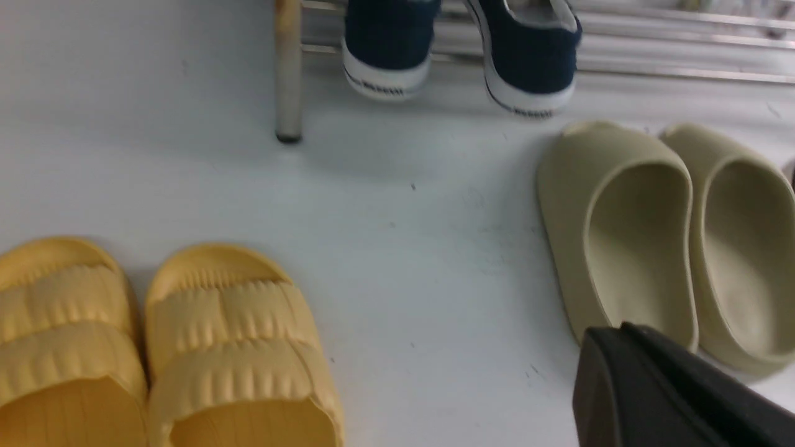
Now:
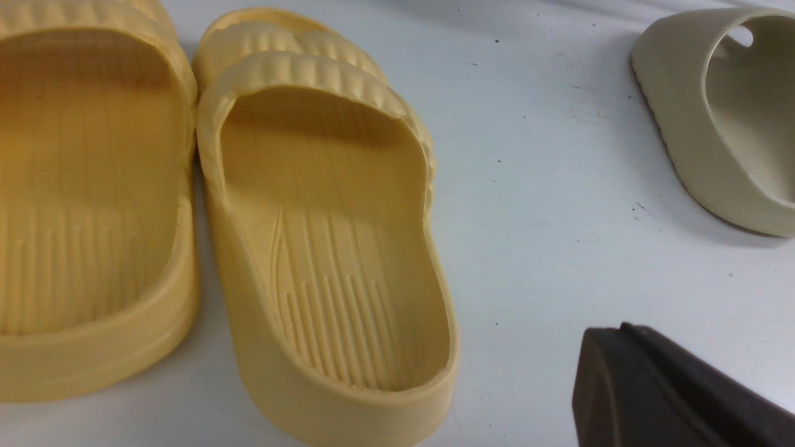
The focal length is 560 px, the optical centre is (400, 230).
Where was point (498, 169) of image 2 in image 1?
[410, 354]
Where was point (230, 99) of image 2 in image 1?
[168, 425]
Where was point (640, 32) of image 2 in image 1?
[550, 136]
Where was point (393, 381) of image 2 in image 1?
out of view
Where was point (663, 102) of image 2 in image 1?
[558, 242]
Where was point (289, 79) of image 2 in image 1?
[211, 401]
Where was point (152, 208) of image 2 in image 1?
out of view
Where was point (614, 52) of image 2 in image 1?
[522, 172]
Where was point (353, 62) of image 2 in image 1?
[269, 327]
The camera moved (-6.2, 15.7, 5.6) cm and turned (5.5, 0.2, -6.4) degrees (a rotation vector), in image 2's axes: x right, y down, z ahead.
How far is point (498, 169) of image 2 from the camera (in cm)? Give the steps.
Match in image 1: (410, 354)
Lens distortion: small
Without the rotation = (410, 354) rotated by (-5.5, -0.2, 6.4) degrees = (391, 412)
Disparity in y = 412 - 169 = 243 px
Pixels from centre = 412 - 230 = 182 px
Depth = (focal length · move down - pixels from centre · move ahead) / disparity = (560 · 15.7 - 182 · 5.6) / 243 = (8792 - 1019.2) / 243 = 7772.8 / 243 = 32.0 cm
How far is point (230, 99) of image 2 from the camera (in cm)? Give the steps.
Match in image 1: (168, 425)
Lens distortion: small
Without the rotation = (168, 425) rotated by (-5.5, -0.2, 6.4) degrees = (133, 459)
Disparity in y = 459 - 99 = 360 px
Pixels from centre = 459 - 230 = 229 px
Depth = (focal length · move down - pixels from centre · move ahead) / disparity = (560 · 15.7 - 229 · 5.6) / 360 = (8792 - 1282.4) / 360 = 7509.6 / 360 = 20.9 cm
